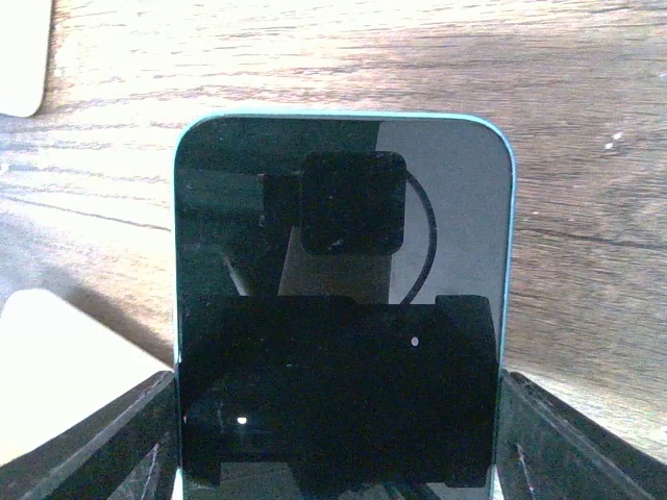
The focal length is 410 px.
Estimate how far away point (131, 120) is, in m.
0.19
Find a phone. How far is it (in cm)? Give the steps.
Pixel: (344, 239)
Edges: (176, 305), (507, 304)
Size in pixels = √((507 − 176)² + (305 − 304)²) = 331 px
True size ≈ 7.0 cm
Depth = focal length × true size / size in pixels = 410 × 7.0 / 331 = 8.7 cm
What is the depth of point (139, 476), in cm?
7.9
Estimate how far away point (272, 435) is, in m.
0.09
